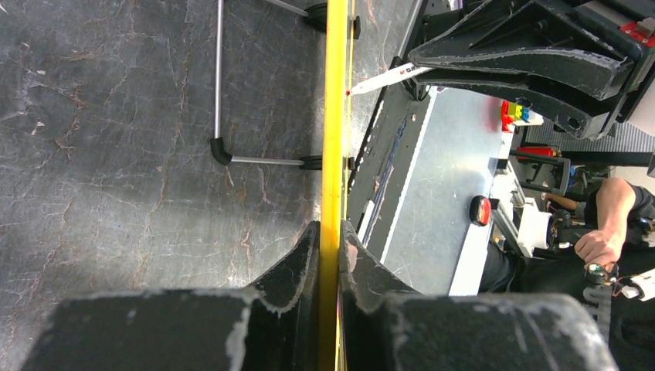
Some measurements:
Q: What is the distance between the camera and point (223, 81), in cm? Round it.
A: Looks like 29 cm.
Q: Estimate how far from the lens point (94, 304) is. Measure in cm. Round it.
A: Approximately 4 cm.
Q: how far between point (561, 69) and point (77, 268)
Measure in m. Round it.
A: Roughly 0.33 m.
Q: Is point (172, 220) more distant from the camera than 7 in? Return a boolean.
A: true
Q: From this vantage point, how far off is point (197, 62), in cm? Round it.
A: About 27 cm from the camera.
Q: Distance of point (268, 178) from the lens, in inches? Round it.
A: Close to 13 in.
